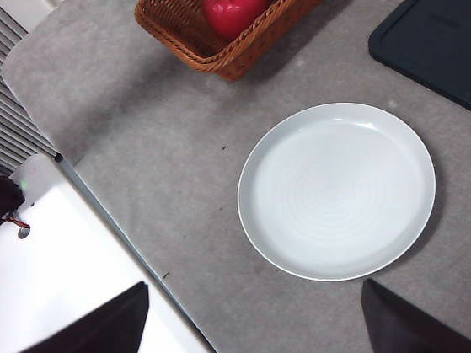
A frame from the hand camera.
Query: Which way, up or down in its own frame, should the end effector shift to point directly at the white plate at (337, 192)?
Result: You'd move down.
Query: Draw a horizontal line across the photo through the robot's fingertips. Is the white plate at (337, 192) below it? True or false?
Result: False.
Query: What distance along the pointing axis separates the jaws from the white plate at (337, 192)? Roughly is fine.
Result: Roughly 10 in ahead of the tips.
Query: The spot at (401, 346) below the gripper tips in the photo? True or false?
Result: True.
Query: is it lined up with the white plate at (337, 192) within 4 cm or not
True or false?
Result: false
